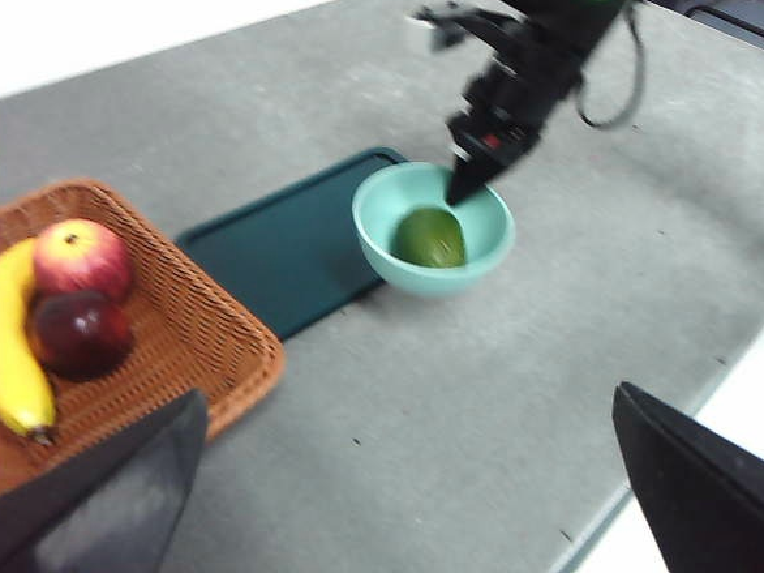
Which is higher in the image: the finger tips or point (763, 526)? the finger tips
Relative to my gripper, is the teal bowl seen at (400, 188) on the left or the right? left
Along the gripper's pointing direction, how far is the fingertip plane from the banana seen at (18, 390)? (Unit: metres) around 0.241 metres
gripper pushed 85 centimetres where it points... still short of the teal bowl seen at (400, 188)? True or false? false
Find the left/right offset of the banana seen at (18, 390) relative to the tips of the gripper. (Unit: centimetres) 26.8 centimetres to the left
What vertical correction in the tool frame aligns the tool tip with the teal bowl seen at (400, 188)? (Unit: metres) 0.052 metres down
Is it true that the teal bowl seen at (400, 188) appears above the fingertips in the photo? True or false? true
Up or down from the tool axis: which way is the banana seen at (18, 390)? down
